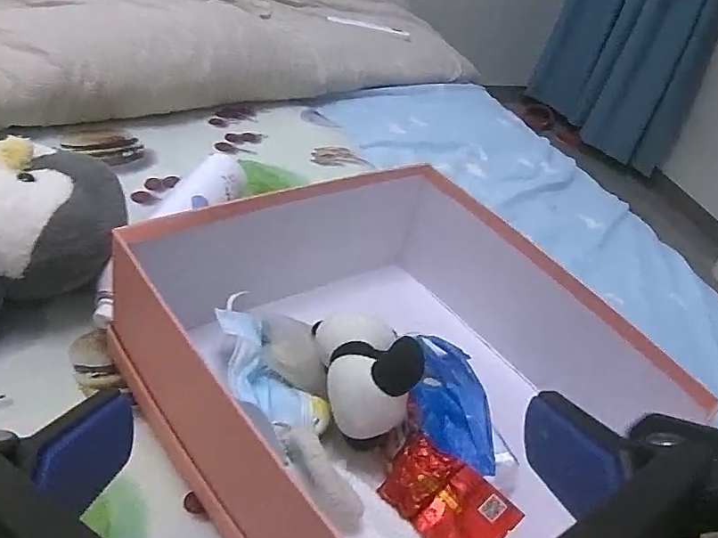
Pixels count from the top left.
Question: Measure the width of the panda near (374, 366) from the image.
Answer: 0.068 m

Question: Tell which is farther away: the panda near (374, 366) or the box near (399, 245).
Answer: the box

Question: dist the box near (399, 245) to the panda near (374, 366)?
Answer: 0.242 m

